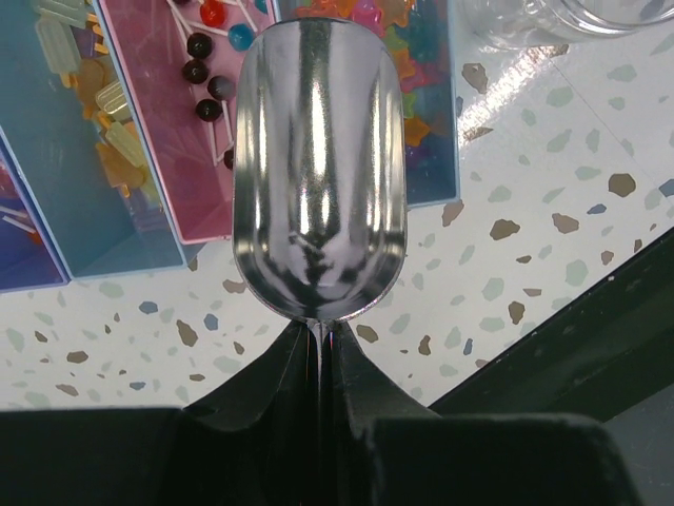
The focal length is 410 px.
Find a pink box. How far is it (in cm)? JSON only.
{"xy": [149, 42], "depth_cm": 20.8}
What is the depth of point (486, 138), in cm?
25.7
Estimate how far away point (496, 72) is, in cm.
24.1
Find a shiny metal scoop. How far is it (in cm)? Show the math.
Location: (319, 237)
Edge pixels: (235, 169), (403, 169)
Size in the image = 403 - 235 = 168 px
Physical size ≈ 5.3 cm
Distance = focal length × physical size / size in the image = 410 × 5.3 / 168 = 12.9 cm
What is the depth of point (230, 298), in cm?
31.9
